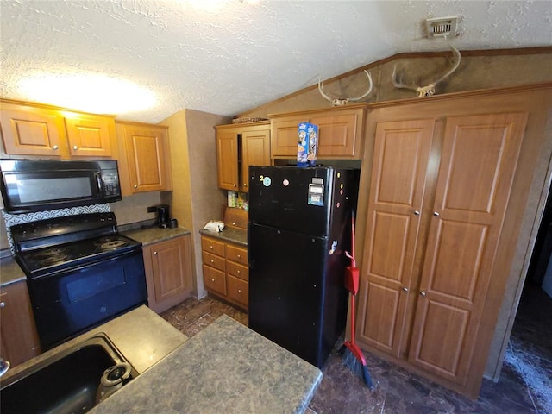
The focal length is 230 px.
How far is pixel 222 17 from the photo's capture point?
1.24 m

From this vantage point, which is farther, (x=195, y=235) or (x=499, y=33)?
(x=195, y=235)

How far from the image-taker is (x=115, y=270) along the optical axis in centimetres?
207

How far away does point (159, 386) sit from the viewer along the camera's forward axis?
68 centimetres

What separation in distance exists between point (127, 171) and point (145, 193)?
1.62ft

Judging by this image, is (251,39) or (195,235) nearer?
(251,39)

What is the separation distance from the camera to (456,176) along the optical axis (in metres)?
1.45

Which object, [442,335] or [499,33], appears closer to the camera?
[499,33]

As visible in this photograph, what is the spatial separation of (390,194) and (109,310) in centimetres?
258

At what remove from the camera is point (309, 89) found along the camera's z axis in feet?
7.49

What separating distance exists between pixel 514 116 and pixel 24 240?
3.57 m

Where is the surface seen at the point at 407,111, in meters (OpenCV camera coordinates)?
(0.89, -0.64, 1.56)

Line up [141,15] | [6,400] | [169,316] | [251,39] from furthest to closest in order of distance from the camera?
[169,316] → [251,39] → [141,15] → [6,400]

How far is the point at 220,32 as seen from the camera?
1.35 meters

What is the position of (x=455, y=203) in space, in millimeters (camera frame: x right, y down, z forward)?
(1155, -19, 1478)

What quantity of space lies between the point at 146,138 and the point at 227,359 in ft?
7.95

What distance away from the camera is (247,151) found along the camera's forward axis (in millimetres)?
2443

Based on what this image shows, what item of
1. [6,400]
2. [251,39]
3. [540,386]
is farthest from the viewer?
[540,386]

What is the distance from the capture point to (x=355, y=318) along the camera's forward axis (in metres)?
2.01

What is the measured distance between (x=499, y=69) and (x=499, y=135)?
0.58m

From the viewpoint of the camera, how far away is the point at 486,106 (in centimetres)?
133

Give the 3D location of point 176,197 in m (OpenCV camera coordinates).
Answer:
(-1.19, -0.12, 2.75)

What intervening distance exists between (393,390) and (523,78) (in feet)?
7.55
